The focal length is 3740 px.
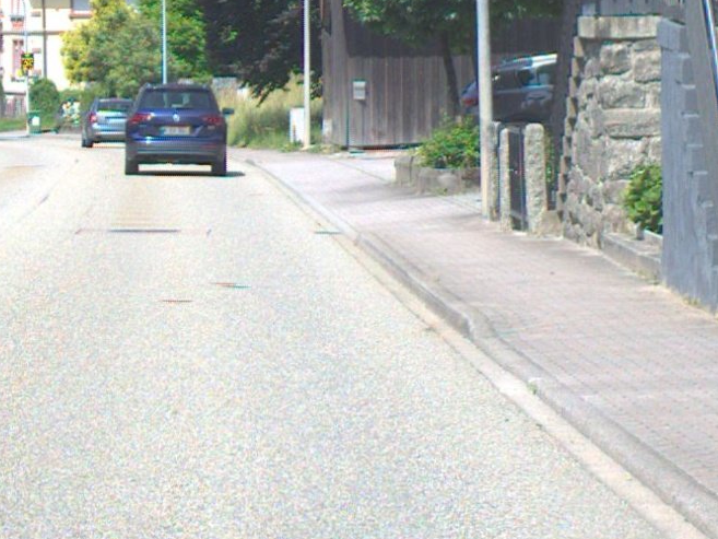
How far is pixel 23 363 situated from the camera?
20.6m

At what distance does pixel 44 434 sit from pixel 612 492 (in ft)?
9.87

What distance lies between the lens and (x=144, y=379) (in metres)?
19.5

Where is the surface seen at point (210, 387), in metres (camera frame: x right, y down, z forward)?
(-0.76, 0.60, 19.22)

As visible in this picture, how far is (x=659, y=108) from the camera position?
103 ft

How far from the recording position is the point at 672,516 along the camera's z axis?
545 inches

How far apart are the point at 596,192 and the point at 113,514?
71.8 ft

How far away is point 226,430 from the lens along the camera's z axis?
16.9 meters

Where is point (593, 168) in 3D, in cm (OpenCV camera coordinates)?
(216, -92, 3469)

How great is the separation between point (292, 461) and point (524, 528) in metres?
2.36

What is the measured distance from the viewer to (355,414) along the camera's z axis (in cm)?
1792

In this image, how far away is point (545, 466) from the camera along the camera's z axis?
15.6 meters

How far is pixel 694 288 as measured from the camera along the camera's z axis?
26250 mm

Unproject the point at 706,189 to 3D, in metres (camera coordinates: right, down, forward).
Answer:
(2.39, -0.55, 25.90)

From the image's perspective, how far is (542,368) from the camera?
68.7ft
